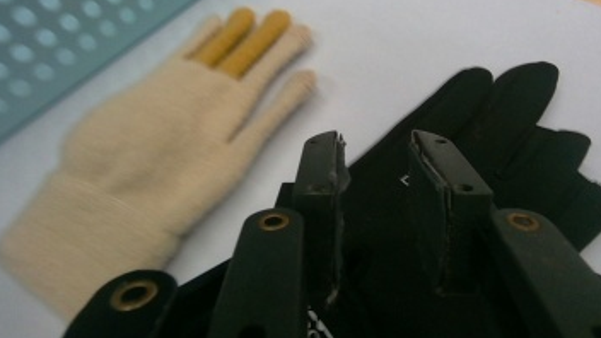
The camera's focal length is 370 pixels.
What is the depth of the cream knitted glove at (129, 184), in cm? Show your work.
Real size ≈ 19.5 cm
Edges: (34, 292), (283, 13)
Size in the image = √((283 − 34)² + (292 − 13)²) = 374 px
Depth = focal length × real size / size in the image = 370 × 19.5 / 374 = 19.3 cm
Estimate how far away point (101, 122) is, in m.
0.182
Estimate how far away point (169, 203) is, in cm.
17.4
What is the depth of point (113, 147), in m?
0.178
